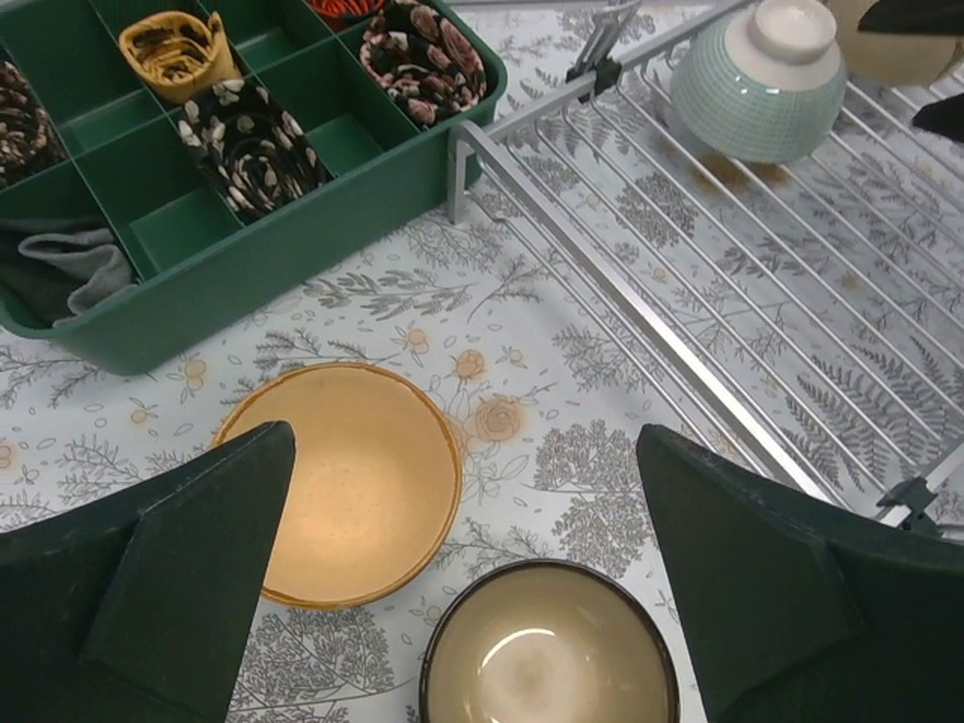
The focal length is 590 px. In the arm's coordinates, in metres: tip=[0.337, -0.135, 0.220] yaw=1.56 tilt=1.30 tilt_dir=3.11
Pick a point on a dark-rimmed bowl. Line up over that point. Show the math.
Dark-rimmed bowl: at (546, 663)
Spot straight below the gripper: (450, 522)
Error right in the picture ≈ 0.053 m
Error up in the picture ≈ -0.059 m
Picture right, in the arm's axes = (cos(yaw), sin(yaw)) = (cos(1.56), sin(1.56)) = (0.011, 1.000)
Picture up, in the arm's axes = (-sin(yaw), cos(yaw)) = (-1.000, 0.011)
Move = error right × picture right + error up × picture up = 0.053 × (0.011, 1.000) + (-0.059) × (-1.000, 0.011) = (0.060, 0.052) m
Target = tip + move = (0.337, -0.135) + (0.060, 0.052) = (0.397, -0.083) m
Distance to move = √(0.060² + 0.052²) = 0.079 m
Already lined up (within 0.02 m)? 0.079 ≥ 0.02, so no
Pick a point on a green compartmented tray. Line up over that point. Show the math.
Green compartmented tray: at (303, 271)
Spot straight below the gripper: (450, 522)
Error right in the picture ≈ -0.093 m
Error up in the picture ≈ 0.162 m
Picture right, in the arm's axes = (cos(yaw), sin(yaw)) = (cos(1.56), sin(1.56)) = (0.011, 1.000)
Picture up, in the arm's axes = (-sin(yaw), cos(yaw)) = (-1.000, 0.011)
Move = error right × picture right + error up × picture up = -0.093 × (0.011, 1.000) + 0.162 × (-1.000, 0.011) = (-0.163, -0.091) m
Target = tip + move = (0.337, -0.135) + (-0.163, -0.091) = (0.174, -0.226) m
Distance to move = √((-0.163)² + (-0.091)²) = 0.187 m
Already lined up (within 0.02 m)? 0.187 ≥ 0.02, so no
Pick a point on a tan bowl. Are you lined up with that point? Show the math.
Tan bowl: at (354, 482)
Spot straight below the gripper: (450, 522)
Error right in the picture ≈ -0.044 m
Error up in the picture ≈ 0.018 m
Picture right, in the arm's axes = (cos(yaw), sin(yaw)) = (cos(1.56), sin(1.56)) = (0.011, 1.000)
Picture up, in the arm's axes = (-sin(yaw), cos(yaw)) = (-1.000, 0.011)
Move = error right × picture right + error up × picture up = -0.044 × (0.011, 1.000) + 0.018 × (-1.000, 0.011) = (-0.018, -0.044) m
Target = tip + move = (0.337, -0.135) + (-0.018, -0.044) = (0.319, -0.179) m
Distance to move = √((-0.018)² + (-0.044)²) = 0.048 m
Lined up (within 0.02 m)? 0.048 ≥ 0.02, so no
